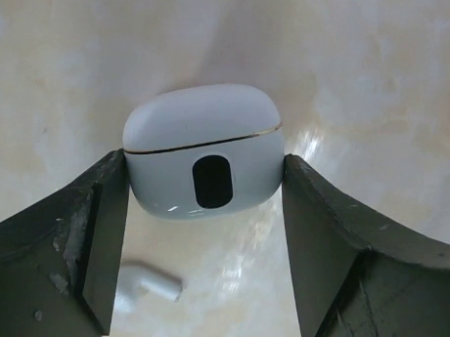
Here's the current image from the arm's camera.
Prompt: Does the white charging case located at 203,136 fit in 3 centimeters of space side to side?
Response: no

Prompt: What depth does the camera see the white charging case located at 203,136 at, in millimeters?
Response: Somewhere near 131 millimeters.

